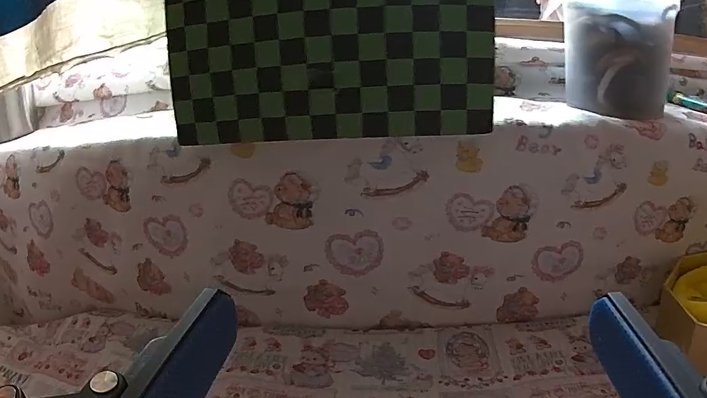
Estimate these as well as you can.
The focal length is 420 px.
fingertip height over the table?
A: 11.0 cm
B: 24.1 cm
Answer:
A: 11.0 cm
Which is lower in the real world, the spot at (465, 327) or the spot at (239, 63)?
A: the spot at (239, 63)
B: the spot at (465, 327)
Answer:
B: the spot at (465, 327)
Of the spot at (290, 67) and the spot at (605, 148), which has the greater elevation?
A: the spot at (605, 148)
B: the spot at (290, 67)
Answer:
B: the spot at (290, 67)
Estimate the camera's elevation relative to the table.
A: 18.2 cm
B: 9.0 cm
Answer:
A: 18.2 cm
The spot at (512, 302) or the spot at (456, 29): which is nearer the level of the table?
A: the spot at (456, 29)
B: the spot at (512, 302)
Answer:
B: the spot at (512, 302)
